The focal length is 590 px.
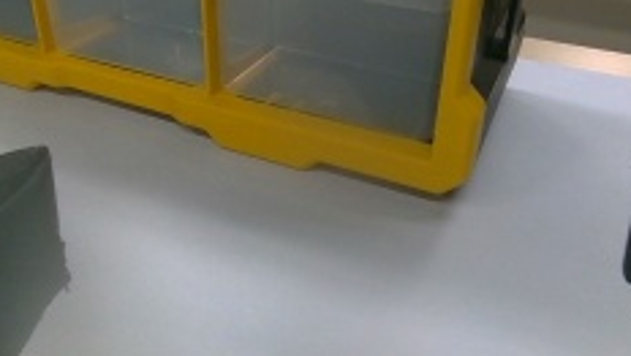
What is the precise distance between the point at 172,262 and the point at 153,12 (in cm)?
14.3

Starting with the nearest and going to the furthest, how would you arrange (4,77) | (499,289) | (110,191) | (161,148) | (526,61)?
1. (499,289)
2. (110,191)
3. (161,148)
4. (4,77)
5. (526,61)

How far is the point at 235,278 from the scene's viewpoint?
0.235 meters

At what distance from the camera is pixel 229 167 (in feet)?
0.980

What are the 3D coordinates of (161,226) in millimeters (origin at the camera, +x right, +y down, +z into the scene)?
(-67, 21, 259)

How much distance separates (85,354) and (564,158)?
246 mm

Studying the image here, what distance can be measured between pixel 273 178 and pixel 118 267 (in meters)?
0.088

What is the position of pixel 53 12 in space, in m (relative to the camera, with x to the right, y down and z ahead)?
(-0.156, -0.098, 0.337)

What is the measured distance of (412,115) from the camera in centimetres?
27.7

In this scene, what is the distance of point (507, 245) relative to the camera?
0.845 feet

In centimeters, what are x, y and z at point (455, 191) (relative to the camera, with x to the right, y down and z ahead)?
(6.7, 0.6, 28.8)

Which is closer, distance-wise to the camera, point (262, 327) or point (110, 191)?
point (262, 327)

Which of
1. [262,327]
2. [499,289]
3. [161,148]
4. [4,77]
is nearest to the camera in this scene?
[262,327]

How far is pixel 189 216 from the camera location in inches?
10.44

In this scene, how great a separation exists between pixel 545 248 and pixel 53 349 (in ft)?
0.642

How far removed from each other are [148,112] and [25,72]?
0.279 feet

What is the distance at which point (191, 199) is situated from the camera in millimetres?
275

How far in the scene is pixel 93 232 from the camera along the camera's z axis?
0.254 m

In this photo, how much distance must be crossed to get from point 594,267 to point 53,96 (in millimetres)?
306

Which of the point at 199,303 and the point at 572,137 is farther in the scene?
the point at 572,137

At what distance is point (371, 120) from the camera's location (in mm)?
288

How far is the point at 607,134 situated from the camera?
0.336 m

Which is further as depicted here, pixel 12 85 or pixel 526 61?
pixel 526 61
